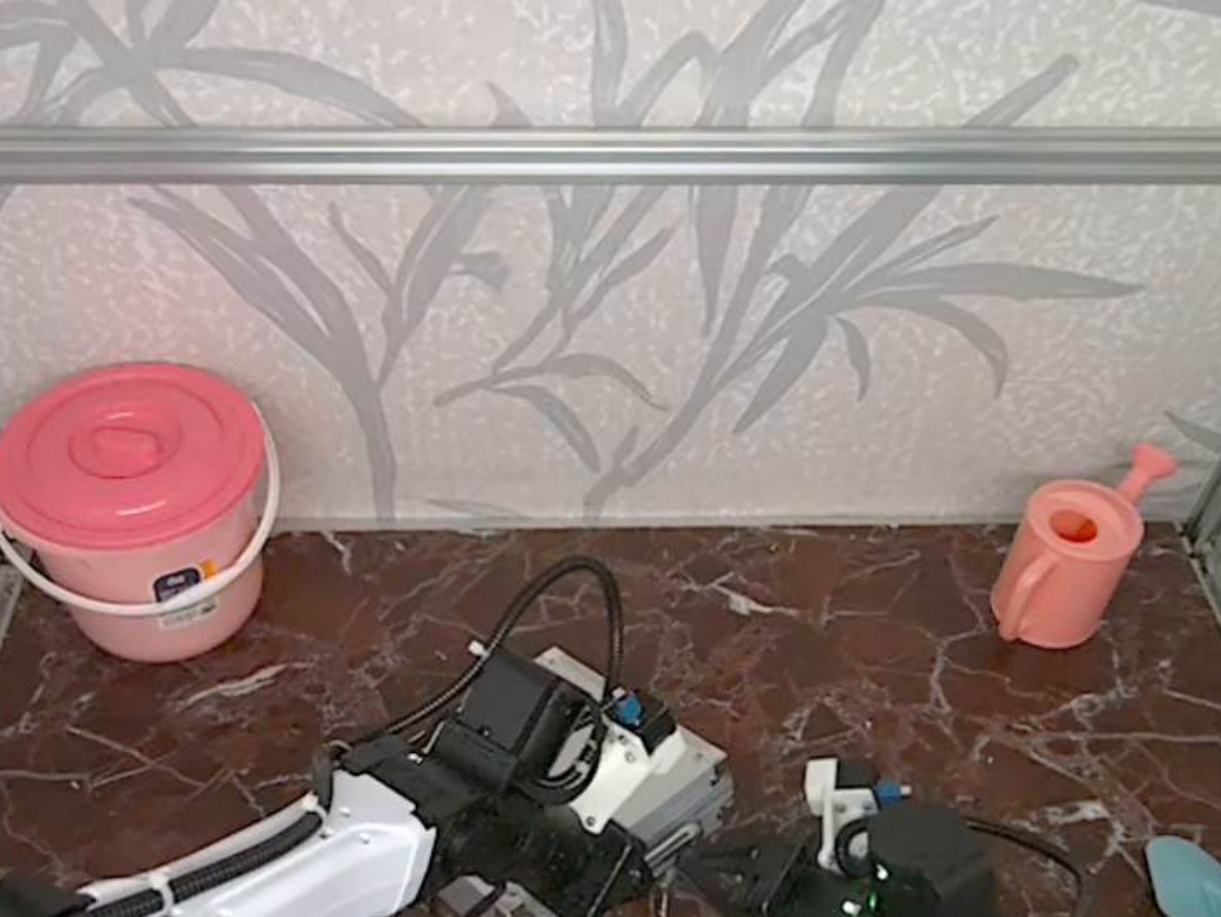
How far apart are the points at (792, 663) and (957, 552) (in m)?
0.217
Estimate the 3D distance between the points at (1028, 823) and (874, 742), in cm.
13.7
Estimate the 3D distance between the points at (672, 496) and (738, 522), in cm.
7.1
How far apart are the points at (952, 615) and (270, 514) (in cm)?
62.0
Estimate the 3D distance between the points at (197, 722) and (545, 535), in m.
0.378
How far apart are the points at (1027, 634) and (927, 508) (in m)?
0.194
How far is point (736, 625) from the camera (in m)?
1.165
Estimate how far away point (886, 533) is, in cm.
124.5
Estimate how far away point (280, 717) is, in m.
1.098
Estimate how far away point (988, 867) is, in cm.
70.1
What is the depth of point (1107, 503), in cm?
109.1
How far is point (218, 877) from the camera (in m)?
0.544
